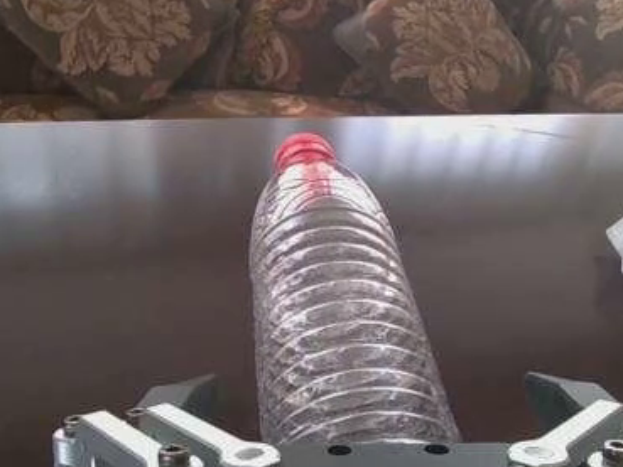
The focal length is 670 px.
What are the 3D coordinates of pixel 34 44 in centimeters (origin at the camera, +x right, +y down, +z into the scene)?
(-48.5, -33.3, 118.6)

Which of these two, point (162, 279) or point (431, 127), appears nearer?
point (162, 279)

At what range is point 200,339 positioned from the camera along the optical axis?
0.955 ft

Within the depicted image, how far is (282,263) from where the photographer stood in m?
0.242

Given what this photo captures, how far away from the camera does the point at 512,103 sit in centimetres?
142.6

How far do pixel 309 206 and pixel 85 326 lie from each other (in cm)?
11.3

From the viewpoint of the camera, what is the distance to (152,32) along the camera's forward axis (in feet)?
4.041

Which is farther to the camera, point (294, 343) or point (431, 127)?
point (431, 127)

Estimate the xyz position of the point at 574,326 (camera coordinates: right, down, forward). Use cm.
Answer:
(13.0, 4.6, 32.4)

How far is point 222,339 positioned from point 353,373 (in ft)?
0.353

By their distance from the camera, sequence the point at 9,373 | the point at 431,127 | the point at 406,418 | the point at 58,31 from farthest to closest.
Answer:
the point at 58,31, the point at 431,127, the point at 9,373, the point at 406,418

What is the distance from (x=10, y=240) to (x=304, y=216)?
16.2cm

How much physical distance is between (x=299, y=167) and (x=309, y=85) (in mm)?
1174

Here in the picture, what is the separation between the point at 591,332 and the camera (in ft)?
1.049

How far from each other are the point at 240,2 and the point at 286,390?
1.355 metres

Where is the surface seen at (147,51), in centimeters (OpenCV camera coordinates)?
(-29.8, -33.4, 123.0)

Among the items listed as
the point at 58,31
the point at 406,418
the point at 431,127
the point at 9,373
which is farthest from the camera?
the point at 58,31

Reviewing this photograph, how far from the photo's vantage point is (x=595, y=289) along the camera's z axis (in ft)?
1.150

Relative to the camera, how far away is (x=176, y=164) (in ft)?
1.328

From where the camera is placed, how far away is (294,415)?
0.199m

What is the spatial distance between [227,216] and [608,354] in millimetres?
206

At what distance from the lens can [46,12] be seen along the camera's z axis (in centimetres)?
117.8

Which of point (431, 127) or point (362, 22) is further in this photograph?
point (362, 22)
